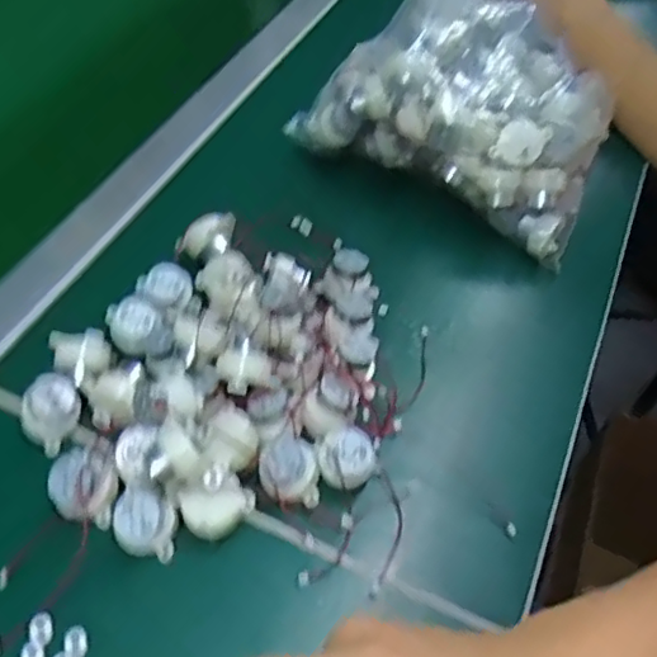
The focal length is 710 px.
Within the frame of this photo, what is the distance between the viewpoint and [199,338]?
1.328 ft

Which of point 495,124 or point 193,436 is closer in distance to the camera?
point 193,436

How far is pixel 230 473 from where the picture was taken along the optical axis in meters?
0.378

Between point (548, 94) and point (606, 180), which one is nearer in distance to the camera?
point (548, 94)

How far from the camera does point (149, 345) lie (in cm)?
43.5

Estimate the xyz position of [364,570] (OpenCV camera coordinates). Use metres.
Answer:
(0.019, 0.130, 0.380)

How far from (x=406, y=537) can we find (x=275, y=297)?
158mm

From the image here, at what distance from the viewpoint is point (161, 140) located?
606 mm

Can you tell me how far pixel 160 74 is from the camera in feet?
3.011

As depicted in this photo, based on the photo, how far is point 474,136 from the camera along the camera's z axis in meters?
0.504

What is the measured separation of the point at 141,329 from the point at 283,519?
0.480 ft

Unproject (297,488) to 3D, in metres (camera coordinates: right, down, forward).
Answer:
(-0.017, 0.090, 0.394)

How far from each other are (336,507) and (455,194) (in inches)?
10.49

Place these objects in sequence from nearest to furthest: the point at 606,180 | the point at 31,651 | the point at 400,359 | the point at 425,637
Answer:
the point at 425,637 → the point at 31,651 → the point at 400,359 → the point at 606,180

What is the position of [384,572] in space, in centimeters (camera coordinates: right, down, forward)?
(3.0, 13.1, 37.9)

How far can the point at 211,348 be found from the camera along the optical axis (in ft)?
1.335

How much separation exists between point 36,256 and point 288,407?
0.740 feet

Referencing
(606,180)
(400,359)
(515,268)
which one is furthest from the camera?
(606,180)

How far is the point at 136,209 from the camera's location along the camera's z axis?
551 millimetres

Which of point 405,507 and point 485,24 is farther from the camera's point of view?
point 485,24

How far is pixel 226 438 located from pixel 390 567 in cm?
11.3

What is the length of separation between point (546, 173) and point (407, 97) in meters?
0.113

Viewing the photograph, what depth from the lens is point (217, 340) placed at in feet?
1.345
